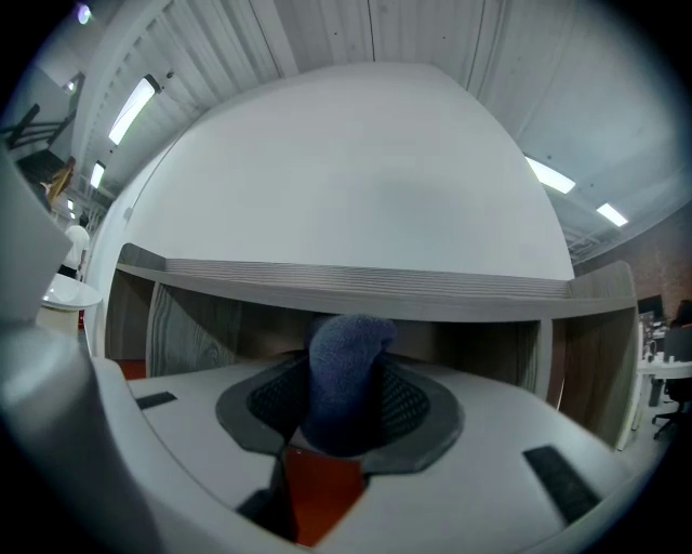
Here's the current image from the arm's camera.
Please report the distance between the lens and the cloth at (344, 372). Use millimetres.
76
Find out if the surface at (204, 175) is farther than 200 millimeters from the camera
yes
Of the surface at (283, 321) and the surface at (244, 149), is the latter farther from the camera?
yes
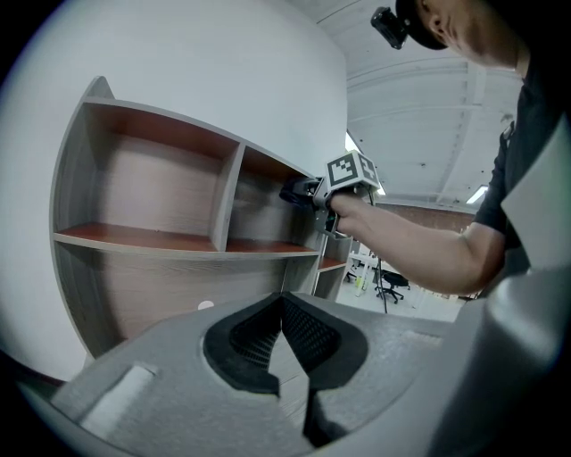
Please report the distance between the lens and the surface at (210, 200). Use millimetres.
319
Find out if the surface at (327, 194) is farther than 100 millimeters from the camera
yes
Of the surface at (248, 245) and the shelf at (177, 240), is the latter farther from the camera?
no
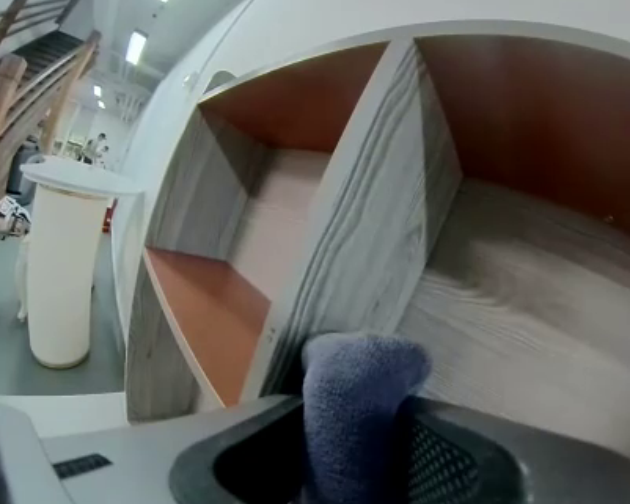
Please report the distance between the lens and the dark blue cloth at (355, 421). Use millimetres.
68
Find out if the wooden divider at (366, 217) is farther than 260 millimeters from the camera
no
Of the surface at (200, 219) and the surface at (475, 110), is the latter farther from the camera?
no
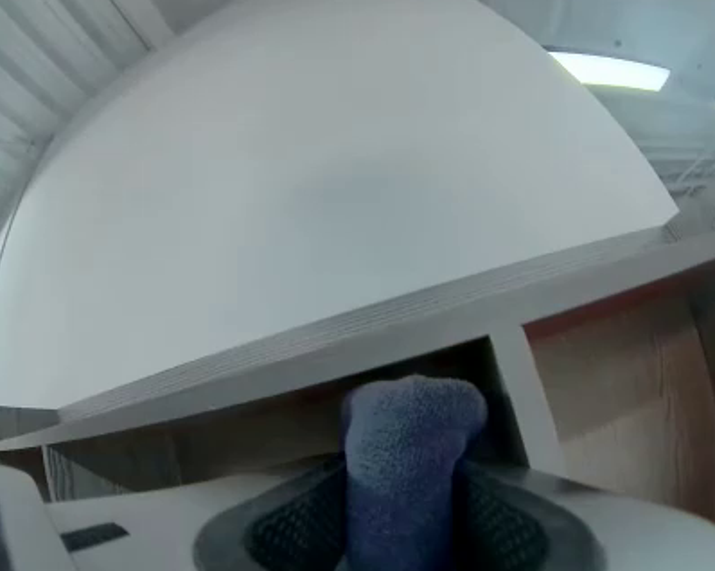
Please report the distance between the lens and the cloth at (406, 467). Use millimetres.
75
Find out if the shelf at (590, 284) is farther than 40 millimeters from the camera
yes
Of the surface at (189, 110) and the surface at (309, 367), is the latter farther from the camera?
no
